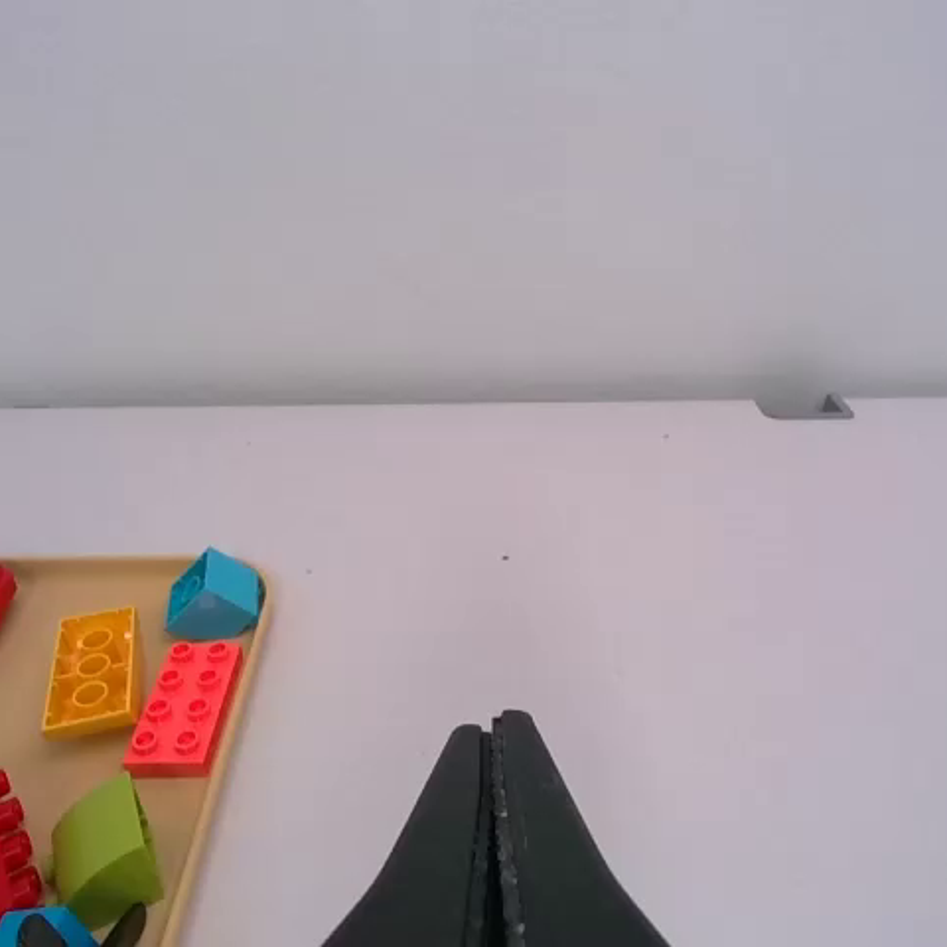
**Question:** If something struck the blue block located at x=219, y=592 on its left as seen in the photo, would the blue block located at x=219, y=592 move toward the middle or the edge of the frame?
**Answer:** The middle

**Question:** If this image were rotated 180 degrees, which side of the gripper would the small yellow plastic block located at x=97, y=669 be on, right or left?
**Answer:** Right

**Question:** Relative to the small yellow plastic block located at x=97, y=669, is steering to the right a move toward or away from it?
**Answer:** Away from

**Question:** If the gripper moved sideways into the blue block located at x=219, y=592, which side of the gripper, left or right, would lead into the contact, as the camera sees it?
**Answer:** Left

